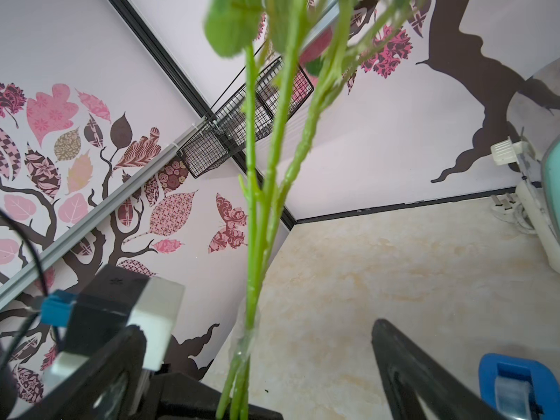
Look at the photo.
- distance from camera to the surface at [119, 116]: 58.3 cm
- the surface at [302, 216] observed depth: 85.9 cm
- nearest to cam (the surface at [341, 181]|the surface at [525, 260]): the surface at [525, 260]
